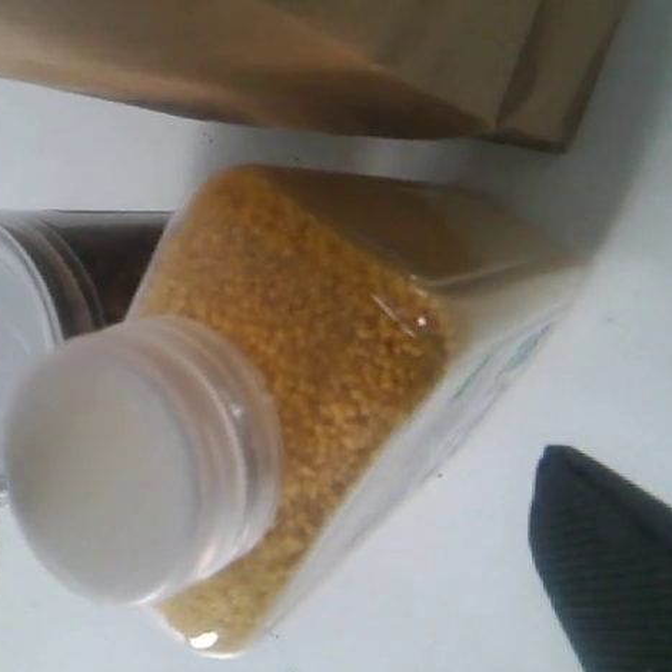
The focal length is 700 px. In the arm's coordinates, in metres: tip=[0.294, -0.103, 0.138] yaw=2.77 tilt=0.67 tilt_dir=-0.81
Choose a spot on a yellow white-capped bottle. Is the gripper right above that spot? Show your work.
Yellow white-capped bottle: pixel (296, 358)
Where the gripper would land: (260, 499)
Gap right in the image ≈ 0.010 m
Gap up in the image ≈ 0.026 m
Image right, in the arm's axes = (cos(yaw), sin(yaw)) = (cos(2.77), sin(2.77)) = (-0.932, 0.363)
Image up, in the arm's axes = (-sin(yaw), cos(yaw)) = (-0.363, -0.932)
Move = gap right · image right + gap up · image up = 0.010 · (-0.932, 0.363) + 0.026 · (-0.363, -0.932) = (-0.019, -0.021) m
Goal = tip + move = (0.294, -0.103) + (-0.019, -0.021) = (0.275, -0.124) m
Distance to move = √((-0.019)² + (-0.021)²) = 0.028 m
Lined up (within 0.02 m)? 0.028 ≥ 0.02, so no
